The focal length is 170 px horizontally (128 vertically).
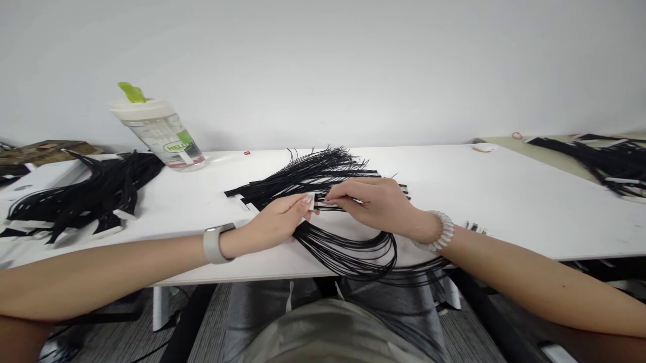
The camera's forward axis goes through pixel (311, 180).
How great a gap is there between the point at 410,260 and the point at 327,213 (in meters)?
0.134

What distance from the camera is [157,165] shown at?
39.6cm

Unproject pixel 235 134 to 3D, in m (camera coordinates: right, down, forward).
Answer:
(-0.577, -0.464, 1.263)

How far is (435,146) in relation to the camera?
0.486 meters

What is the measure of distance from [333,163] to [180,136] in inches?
13.36

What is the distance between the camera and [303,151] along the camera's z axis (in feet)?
1.606

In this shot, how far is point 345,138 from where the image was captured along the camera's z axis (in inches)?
53.43

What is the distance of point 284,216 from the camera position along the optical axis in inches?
7.47

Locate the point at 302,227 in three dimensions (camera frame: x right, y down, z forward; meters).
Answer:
(-0.012, 0.081, 0.210)

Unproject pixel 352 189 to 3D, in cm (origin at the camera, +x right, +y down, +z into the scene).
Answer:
(4.3, 1.3, 17.2)

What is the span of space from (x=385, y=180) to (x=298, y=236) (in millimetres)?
137

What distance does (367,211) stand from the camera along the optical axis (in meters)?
0.183

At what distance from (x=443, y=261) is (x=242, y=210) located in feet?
0.966

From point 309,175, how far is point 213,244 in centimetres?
22.7

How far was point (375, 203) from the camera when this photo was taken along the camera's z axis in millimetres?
168

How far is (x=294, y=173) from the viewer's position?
353 millimetres

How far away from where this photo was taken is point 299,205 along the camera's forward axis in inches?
8.21
